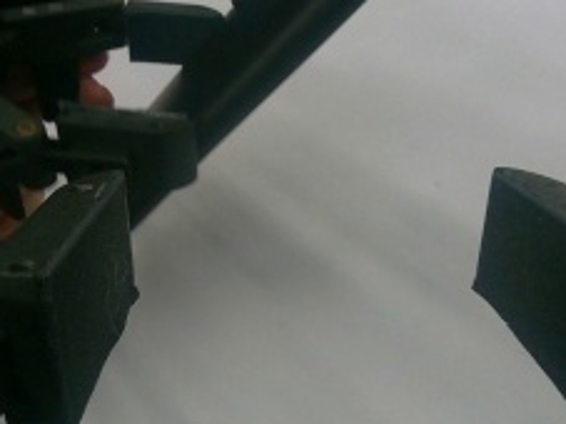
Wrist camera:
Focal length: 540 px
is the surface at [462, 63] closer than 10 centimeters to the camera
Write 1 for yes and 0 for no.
0
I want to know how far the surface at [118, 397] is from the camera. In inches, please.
Approximately 10 inches.
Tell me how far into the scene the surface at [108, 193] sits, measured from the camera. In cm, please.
Approximately 9 centimeters.
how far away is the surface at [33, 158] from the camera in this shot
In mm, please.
Approximately 151 millimeters.
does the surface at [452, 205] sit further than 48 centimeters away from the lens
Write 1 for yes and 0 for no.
0
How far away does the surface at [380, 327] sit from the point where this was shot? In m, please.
Approximately 0.23 meters.
